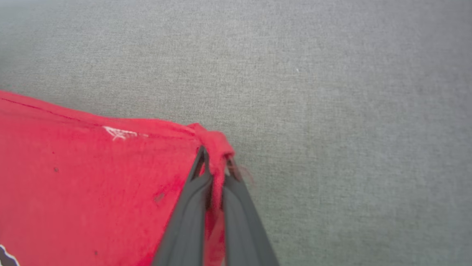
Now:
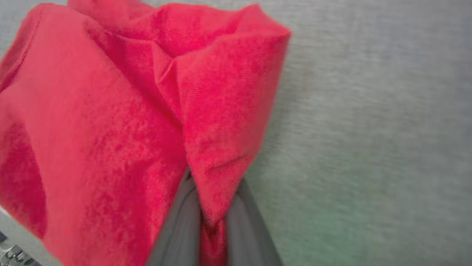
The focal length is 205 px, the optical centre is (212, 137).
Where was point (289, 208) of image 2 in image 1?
out of view
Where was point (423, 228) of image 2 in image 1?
out of view
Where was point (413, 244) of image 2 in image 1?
out of view
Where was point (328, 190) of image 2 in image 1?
out of view
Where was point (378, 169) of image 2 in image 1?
out of view
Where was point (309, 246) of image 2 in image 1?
out of view
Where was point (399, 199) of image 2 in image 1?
out of view
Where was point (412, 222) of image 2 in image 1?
out of view
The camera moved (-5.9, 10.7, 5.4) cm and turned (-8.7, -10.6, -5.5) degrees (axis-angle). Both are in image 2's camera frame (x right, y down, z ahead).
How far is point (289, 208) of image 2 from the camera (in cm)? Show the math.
In image 1: out of view, so can't triangulate
Estimated depth: about 10.7 cm
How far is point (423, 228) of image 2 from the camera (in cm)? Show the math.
In image 1: out of view, so can't triangulate
Estimated depth: about 8.8 cm
